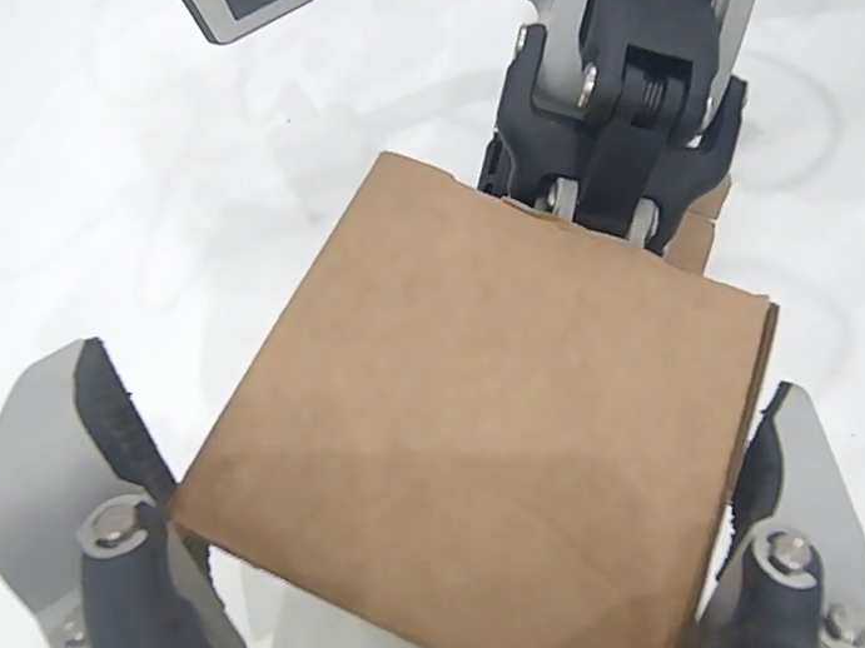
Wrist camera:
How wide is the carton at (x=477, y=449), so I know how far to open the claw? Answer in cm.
8.0 cm
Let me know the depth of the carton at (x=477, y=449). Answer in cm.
9.5 cm
